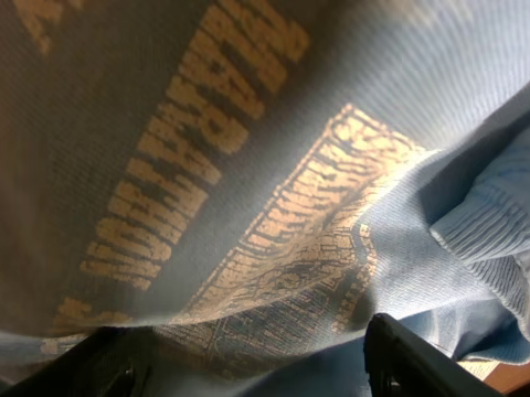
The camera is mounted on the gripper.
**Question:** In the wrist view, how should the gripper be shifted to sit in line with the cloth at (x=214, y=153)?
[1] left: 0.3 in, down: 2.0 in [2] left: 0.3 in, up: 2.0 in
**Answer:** [2] left: 0.3 in, up: 2.0 in

